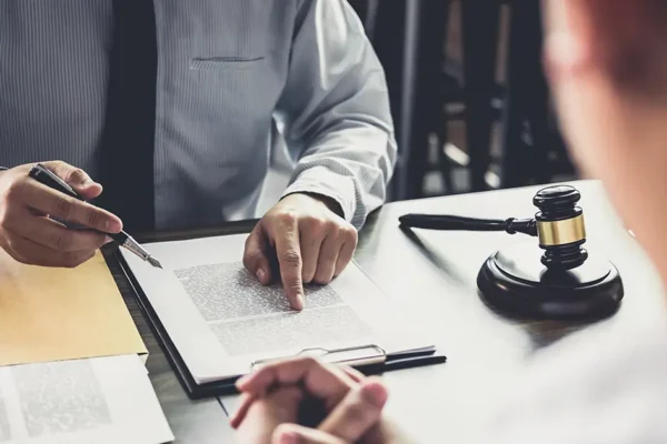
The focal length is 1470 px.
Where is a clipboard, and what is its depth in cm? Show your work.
Location: (227, 386)
Endpoints: (153, 333), (440, 363)
Span in pixels = sqrt((440 - 153)^2 + (363 - 333)^2) = 289 px
Physical span ≈ 22.3 cm
Distance = focal length * physical span / span in pixels = 1470 * 22.3 / 289 = 113.4 cm
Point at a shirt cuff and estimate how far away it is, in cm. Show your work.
Location: (327, 188)
Endpoints: (297, 177), (356, 200)
Span in pixels = sqrt((356 - 297)^2 + (200 - 177)^2) = 63 px
Physical span ≈ 6.1 cm
Distance = focal length * physical span / span in pixels = 1470 * 6.1 / 63 = 142.3 cm
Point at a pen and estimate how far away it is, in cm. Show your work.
Location: (71, 192)
Endpoints: (32, 167), (160, 268)
Span in pixels = sqrt((160 - 32)^2 + (268 - 167)^2) = 163 px
Physical span ≈ 14.0 cm
Distance = focal length * physical span / span in pixels = 1470 * 14.0 / 163 = 126.3 cm
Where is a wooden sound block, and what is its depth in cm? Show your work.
Location: (549, 286)
Endpoints: (477, 276), (623, 295)
Span in pixels = sqrt((623 - 477)^2 + (295 - 276)^2) = 147 px
Physical span ≈ 12.3 cm
Distance = focal length * physical span / span in pixels = 1470 * 12.3 / 147 = 123.0 cm
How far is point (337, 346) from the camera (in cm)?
115.2
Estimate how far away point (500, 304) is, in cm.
124.5
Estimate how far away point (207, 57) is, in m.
1.571
